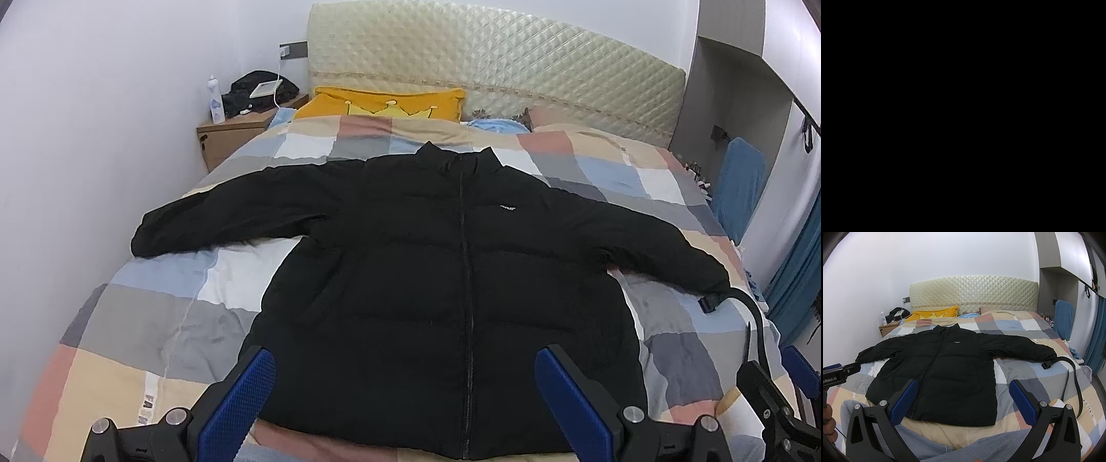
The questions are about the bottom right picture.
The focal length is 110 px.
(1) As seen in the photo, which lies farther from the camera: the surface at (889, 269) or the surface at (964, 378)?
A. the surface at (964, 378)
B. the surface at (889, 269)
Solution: B
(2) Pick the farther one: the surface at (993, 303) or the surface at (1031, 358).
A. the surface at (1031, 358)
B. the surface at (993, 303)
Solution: B
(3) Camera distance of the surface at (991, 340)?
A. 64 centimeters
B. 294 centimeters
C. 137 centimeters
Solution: A
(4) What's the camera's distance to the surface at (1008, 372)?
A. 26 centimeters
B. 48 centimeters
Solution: B
